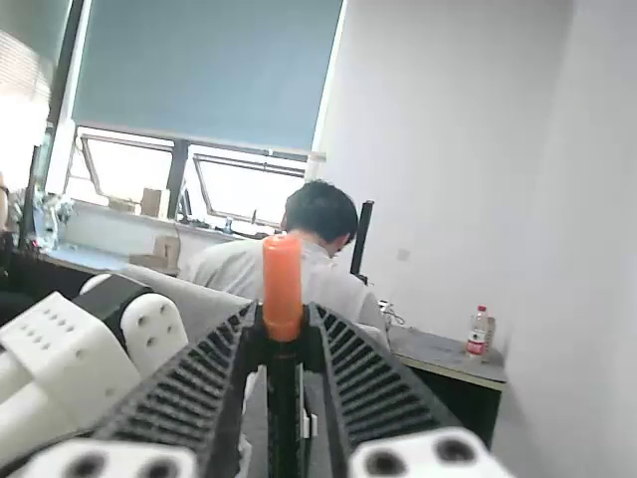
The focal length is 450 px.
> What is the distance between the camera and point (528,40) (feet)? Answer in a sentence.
It's about 6 feet away.
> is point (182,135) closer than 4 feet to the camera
Nope.
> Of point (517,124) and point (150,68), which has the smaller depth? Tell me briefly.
Closer: point (517,124)
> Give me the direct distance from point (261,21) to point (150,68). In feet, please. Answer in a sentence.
It comes to 2 feet.
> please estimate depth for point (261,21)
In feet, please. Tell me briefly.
7 feet, roughly.
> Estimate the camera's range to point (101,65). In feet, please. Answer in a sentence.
Point (101,65) sits about 8 feet away.
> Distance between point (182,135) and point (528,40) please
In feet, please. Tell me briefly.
~5 feet
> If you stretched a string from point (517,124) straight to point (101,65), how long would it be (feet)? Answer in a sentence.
They're about 7 feet apart.
